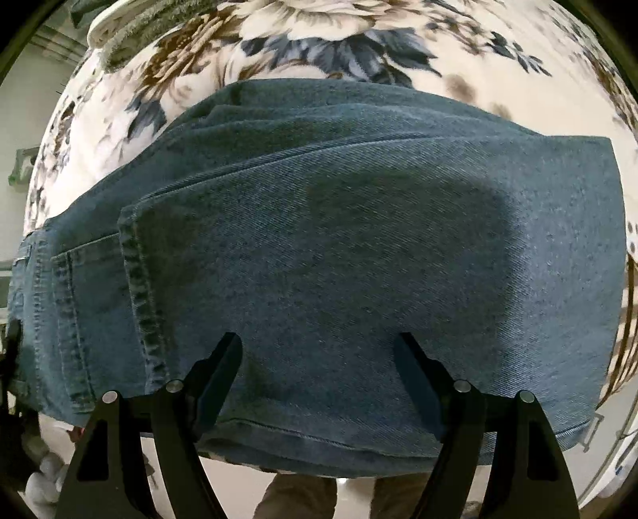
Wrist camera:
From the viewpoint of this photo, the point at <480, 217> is 109 millimeters away.
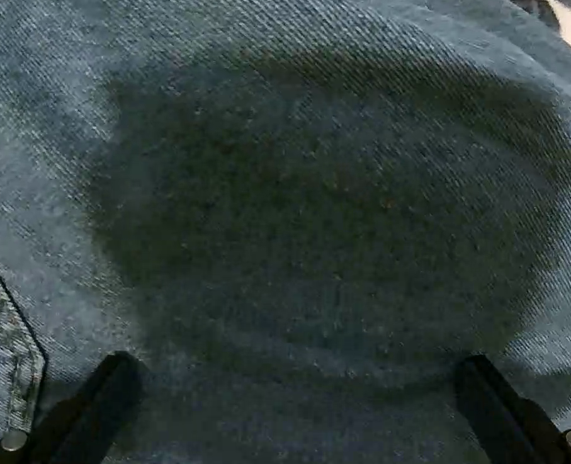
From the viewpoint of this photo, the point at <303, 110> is 82 millimeters away.
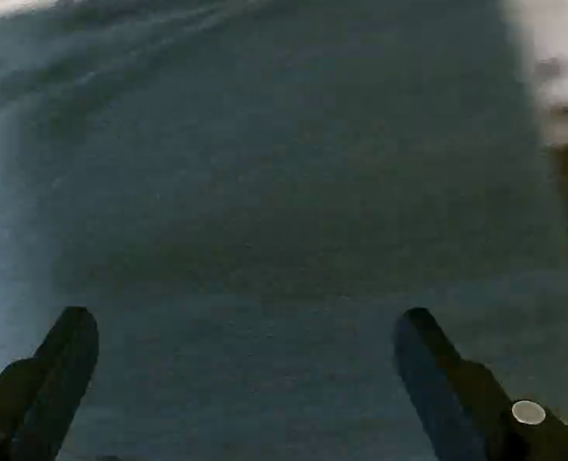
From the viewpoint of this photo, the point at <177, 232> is 219 millimeters away.
